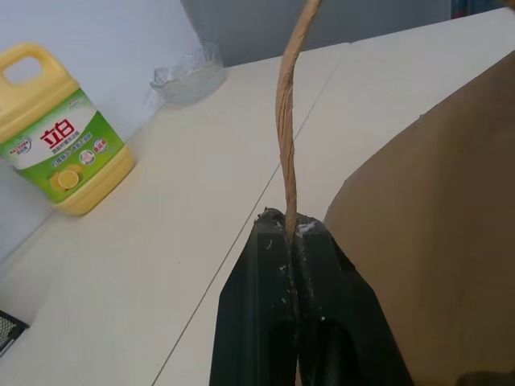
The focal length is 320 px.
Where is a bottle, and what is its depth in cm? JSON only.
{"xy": [58, 142], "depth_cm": 43.1}
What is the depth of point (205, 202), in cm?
38.9
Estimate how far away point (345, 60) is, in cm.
51.9
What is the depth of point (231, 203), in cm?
36.7
